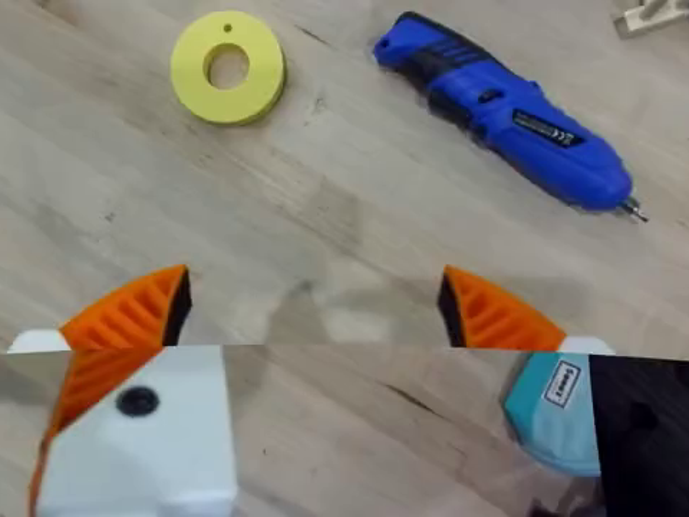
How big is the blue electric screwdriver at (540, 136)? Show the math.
True size ≈ 22.3 cm
Edge pixels: (391, 30), (639, 207)
Size in the image = sqrt((639 - 391)^2 + (207 - 30)^2) = 305 px
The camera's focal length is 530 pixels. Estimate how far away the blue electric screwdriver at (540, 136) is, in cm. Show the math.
Distance from the camera = focal length * true size / size in the image = 530 * 22.3 / 305 = 38.8 cm
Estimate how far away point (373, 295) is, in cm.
40.5
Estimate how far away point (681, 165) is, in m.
0.389
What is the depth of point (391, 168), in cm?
40.8
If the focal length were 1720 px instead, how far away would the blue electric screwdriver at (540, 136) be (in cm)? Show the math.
Distance from the camera = focal length * true size / size in the image = 1720 * 22.3 / 305 = 125.8 cm
